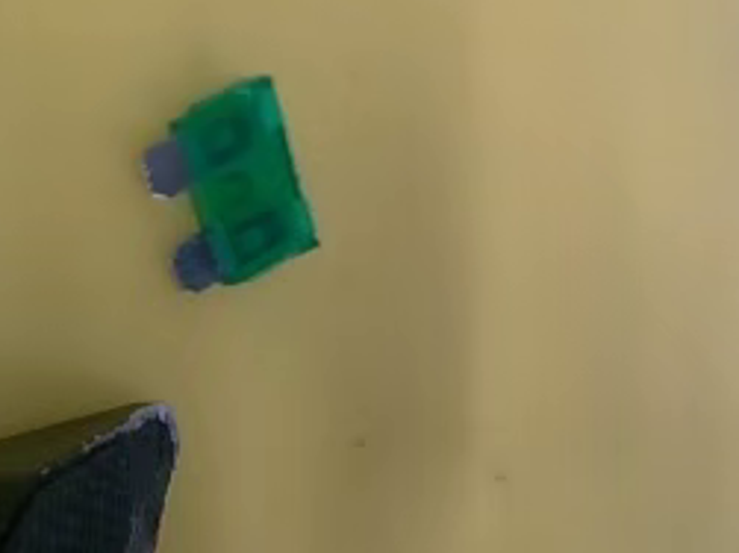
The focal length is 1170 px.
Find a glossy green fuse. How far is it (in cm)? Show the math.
Pixel: (245, 177)
Endpoints: (200, 98), (255, 279)
Size in the image = √((255 − 200)² + (279 − 98)²) = 189 px
Real size ≈ 1.8 cm
Distance = focal length × real size ÷ size in the image = 1170 × 1.8 ÷ 189 = 11.1 cm
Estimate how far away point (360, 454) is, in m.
0.131
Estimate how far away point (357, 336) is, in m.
0.131
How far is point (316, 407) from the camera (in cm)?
12.4
